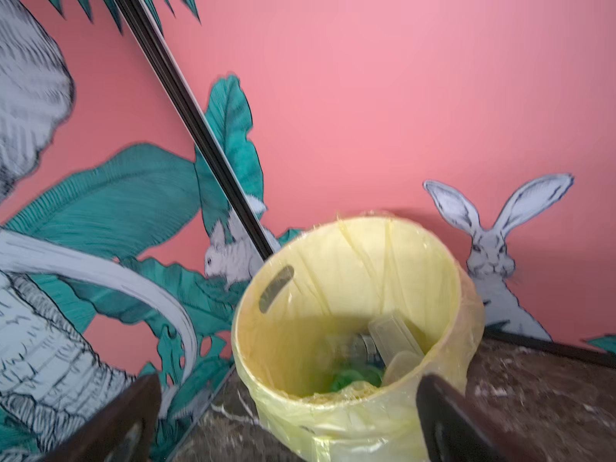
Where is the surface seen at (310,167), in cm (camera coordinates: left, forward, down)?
(-0.3, 53.8, -12.0)

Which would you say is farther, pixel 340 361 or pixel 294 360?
pixel 340 361

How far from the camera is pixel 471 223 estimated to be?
0.440m

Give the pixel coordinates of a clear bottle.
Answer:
(396, 336)

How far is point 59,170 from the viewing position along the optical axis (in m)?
0.412

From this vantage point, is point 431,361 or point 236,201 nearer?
point 431,361

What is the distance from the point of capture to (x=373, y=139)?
0.442m

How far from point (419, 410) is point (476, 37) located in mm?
378

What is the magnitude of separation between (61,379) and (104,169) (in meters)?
0.360

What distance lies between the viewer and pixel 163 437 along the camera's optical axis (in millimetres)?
555

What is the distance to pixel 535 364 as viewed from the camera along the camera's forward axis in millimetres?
443

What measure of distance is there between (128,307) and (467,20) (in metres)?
0.683

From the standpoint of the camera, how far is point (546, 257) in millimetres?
414

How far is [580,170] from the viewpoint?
33.9 centimetres

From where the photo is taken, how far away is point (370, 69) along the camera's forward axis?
0.387 metres

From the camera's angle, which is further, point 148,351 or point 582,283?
point 148,351

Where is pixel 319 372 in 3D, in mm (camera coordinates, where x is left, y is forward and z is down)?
(-19, 469, 242)

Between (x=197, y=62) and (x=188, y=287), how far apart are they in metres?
0.463
